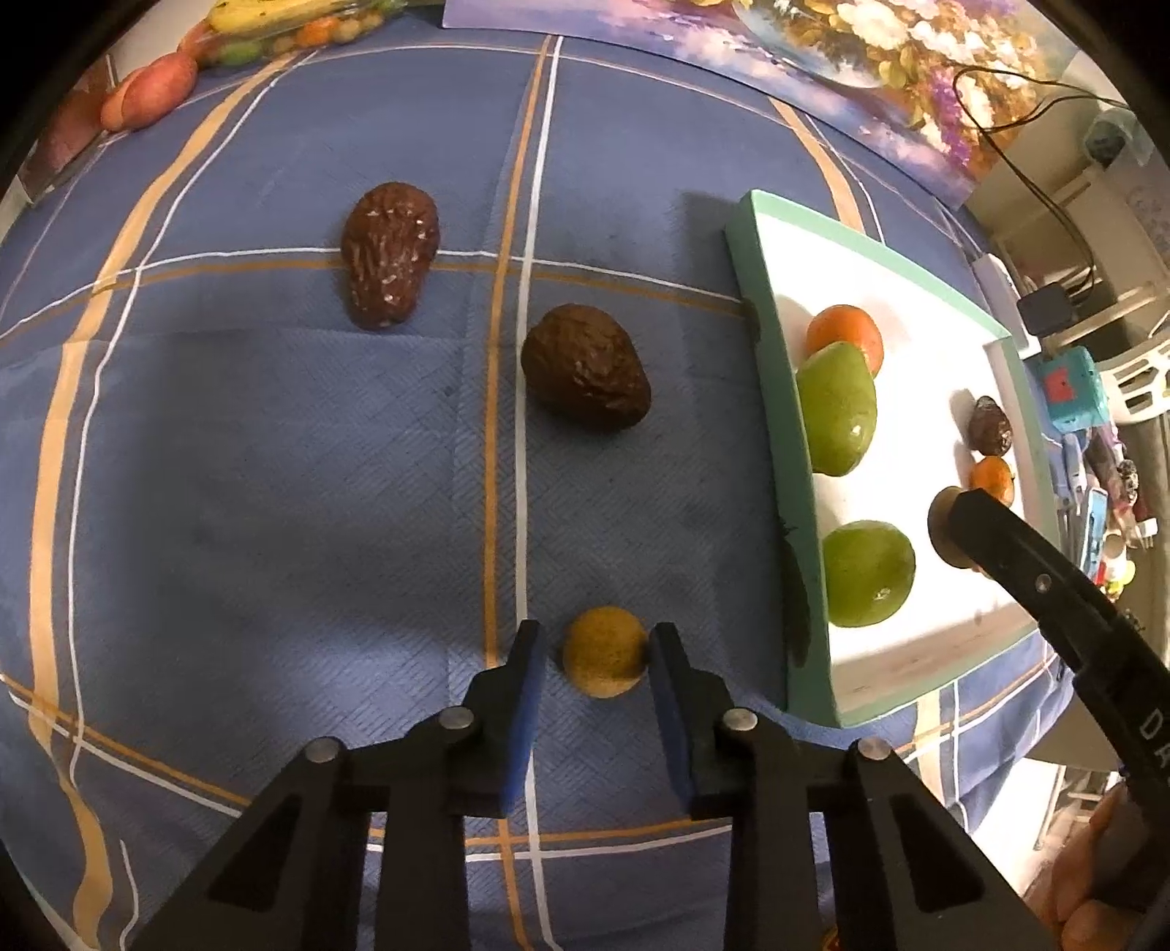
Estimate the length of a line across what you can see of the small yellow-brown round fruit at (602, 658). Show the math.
Physical span ≈ 2.8 cm
Opposite edges: (599, 699), (607, 605)
Span in the image = √((607 − 599)² + (699 − 605)²) = 94 px
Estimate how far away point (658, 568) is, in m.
0.147
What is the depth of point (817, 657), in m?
0.131
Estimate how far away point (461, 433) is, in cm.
13.8
